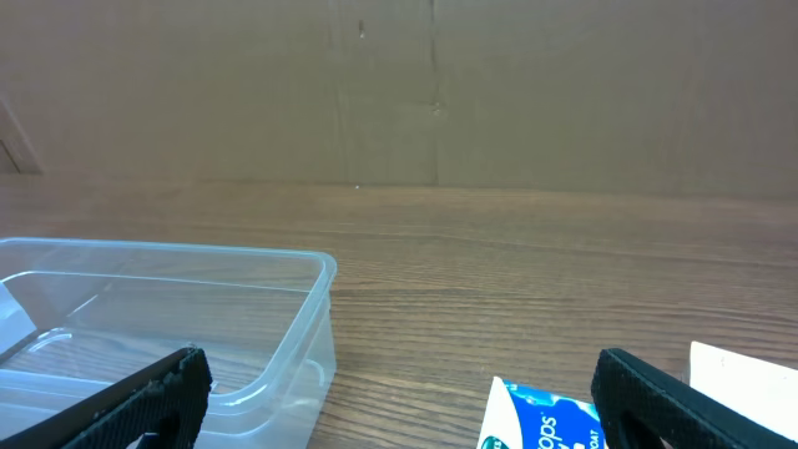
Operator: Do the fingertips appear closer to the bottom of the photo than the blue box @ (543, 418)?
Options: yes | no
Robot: no
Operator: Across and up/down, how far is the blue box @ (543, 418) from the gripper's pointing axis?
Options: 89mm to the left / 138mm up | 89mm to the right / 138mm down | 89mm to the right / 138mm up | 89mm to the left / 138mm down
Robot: 89mm to the right / 138mm down
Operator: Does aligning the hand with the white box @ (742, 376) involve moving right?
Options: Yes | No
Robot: Yes
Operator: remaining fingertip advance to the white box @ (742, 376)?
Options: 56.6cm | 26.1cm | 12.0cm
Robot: 12.0cm
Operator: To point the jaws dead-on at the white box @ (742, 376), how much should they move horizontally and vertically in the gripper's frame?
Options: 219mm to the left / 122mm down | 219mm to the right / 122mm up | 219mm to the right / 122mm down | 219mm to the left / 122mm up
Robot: 219mm to the right / 122mm down
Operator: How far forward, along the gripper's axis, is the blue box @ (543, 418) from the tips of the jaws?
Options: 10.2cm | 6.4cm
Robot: 10.2cm
